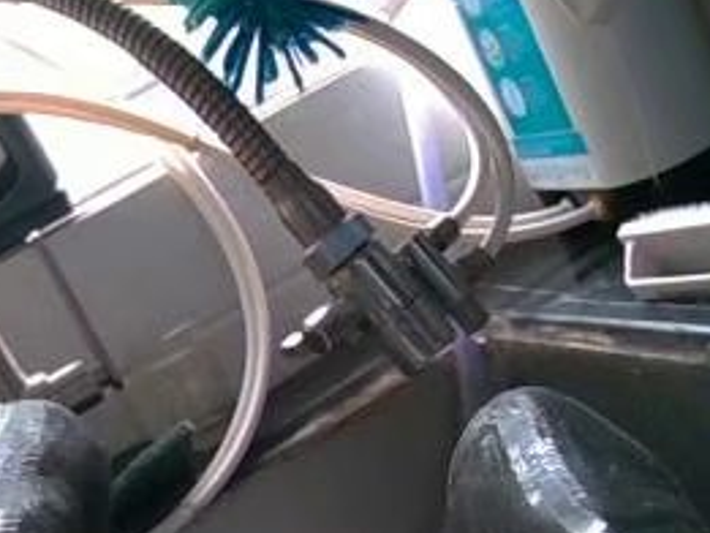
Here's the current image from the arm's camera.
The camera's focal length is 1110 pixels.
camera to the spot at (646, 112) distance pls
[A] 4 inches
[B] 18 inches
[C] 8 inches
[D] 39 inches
[B] 18 inches
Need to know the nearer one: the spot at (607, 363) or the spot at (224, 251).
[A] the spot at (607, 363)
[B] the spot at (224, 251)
[A] the spot at (607, 363)
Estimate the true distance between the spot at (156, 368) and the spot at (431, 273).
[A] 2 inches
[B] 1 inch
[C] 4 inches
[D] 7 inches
[D] 7 inches
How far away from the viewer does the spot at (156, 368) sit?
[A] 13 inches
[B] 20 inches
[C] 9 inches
[B] 20 inches
